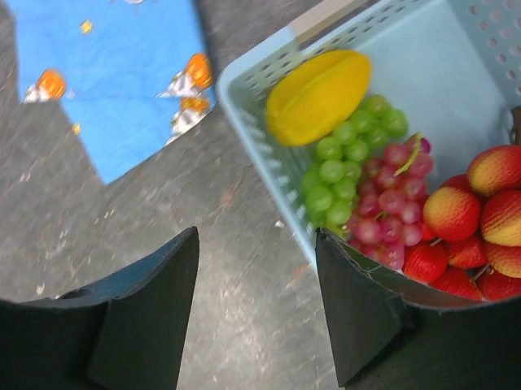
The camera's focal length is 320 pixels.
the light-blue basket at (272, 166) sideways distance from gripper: 11 mm to the right
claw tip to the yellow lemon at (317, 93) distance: 140 mm
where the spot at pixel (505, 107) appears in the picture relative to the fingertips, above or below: above
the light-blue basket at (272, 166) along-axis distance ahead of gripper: 81 mm
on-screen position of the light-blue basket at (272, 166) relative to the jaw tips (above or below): above
